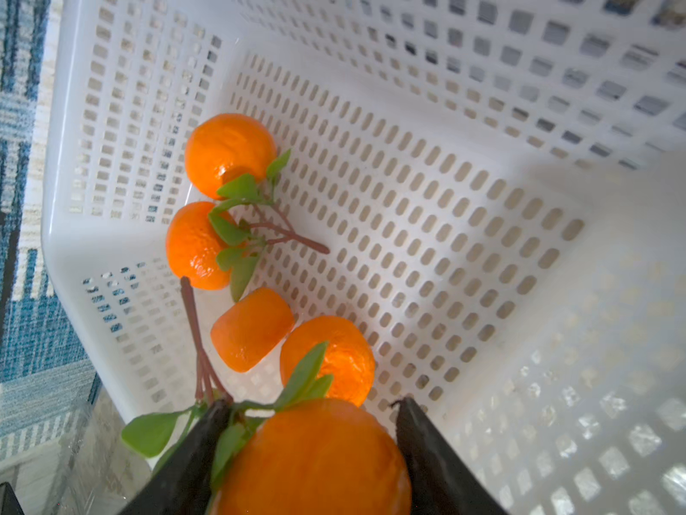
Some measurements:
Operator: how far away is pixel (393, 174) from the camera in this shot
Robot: It's about 7.3in away.
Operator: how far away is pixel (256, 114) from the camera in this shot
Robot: It's about 9.0in away.
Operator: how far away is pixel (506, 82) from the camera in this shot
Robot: It's about 4.7in away.
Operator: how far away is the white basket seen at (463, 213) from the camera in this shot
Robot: It's about 6.7in away.
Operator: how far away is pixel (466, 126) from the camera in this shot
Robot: It's about 6.3in away.
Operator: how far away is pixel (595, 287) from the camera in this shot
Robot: It's about 5.8in away.
